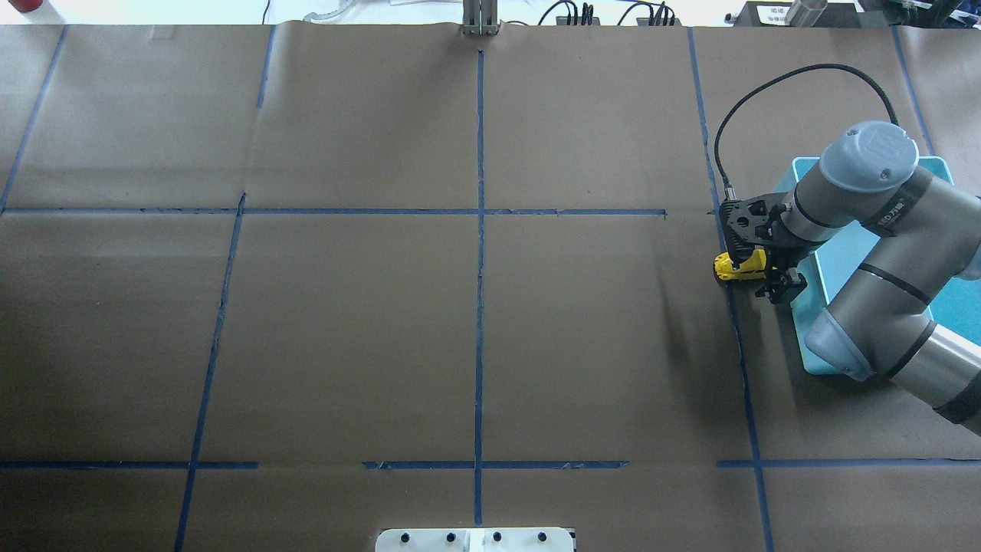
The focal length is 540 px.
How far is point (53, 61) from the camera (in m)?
0.994
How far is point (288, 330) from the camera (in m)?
0.825
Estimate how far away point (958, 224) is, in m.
0.527
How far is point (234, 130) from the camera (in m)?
0.945
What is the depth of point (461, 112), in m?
0.969
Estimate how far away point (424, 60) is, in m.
1.012
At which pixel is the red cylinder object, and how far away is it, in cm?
(21, 5), 116.6 cm
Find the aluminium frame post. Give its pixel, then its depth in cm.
(480, 18), 99.2 cm
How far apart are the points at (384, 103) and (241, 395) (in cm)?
55.0
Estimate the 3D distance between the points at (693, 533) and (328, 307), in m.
0.620
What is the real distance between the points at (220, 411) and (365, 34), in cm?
72.1
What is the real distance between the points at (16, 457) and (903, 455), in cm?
125.5
